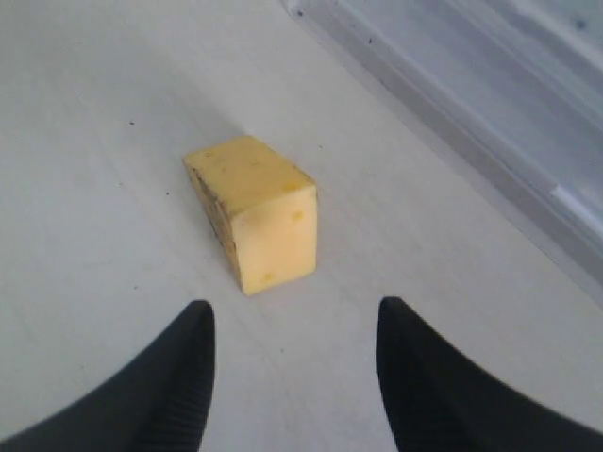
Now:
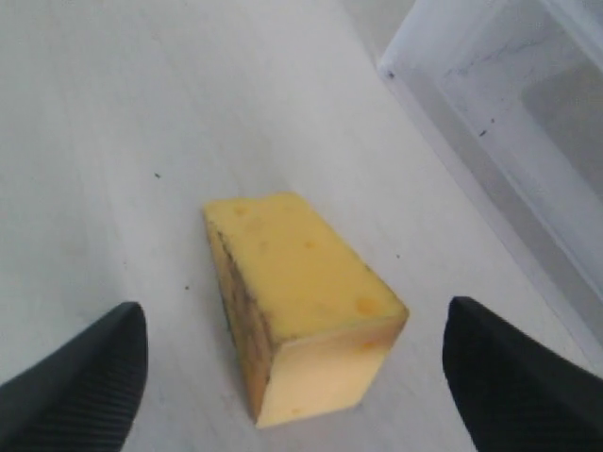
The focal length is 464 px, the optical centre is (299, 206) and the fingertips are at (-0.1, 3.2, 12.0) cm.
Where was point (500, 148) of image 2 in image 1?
[385, 49]
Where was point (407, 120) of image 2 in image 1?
[316, 45]
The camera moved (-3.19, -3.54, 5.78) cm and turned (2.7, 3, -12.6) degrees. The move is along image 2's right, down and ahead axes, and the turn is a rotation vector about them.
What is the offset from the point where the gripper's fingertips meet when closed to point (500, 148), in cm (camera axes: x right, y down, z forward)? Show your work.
In image 1: (385, 49)
Lens distortion: small
Without the rotation = (385, 49) rotated by (-2.7, -3, 12.6) degrees = (388, 94)
Shift in x = 388 - 500 = -112 px
Pixels from centre = 388 - 299 = 89 px
Depth = (focal length * move right - pixels from centre * move ahead) / shift = (464 * (-3.19) - 89 * 5.78) / (-112) = (-1480.16 - 514.42) / (-112) = -1994.58 / (-112) = 17.8 cm
Right of the camera = (x - centre x) * depth / focal length = (500 - 299) * 17.8 / 464 = 7.7 cm
Down from the camera = (y - centre y) * depth / focal length = (148 - 206) * 17.8 / 464 = -2.2 cm
Offset = (right, down, depth) - fingertips = (7.7, -2.2, 17.8) - (-0.1, 3.2, 12.0) = (7.8, -5.4, 5.8) cm
Between the fingers? no
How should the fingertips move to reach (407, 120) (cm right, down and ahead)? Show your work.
In image 1: (316, 45)
Lens distortion: small
Without the rotation = (316, 45) rotated by (-2.7, -3, 12.6) degrees = (324, 74)
Shift in x = 324 - 407 = -83 px
Pixels from centre = 324 - 299 = 25 px
Depth = (focal length * move right - pixels from centre * move ahead) / shift = (464 * (-3.19) - 25 * 5.78) / (-83) = (-1480.16 - 144.5) / (-83) = -1624.66 / (-83) = 19.6 cm
Right of the camera = (x - centre x) * depth / focal length = (407 - 299) * 19.6 / 464 = 4.6 cm
Down from the camera = (y - centre y) * depth / focal length = (120 - 206) * 19.6 / 464 = -3.6 cm
Offset = (right, down, depth) - fingertips = (4.6, -3.6, 19.6) - (-0.1, 3.2, 12.0) = (4.7, -6.8, 7.6) cm
Between the fingers? no
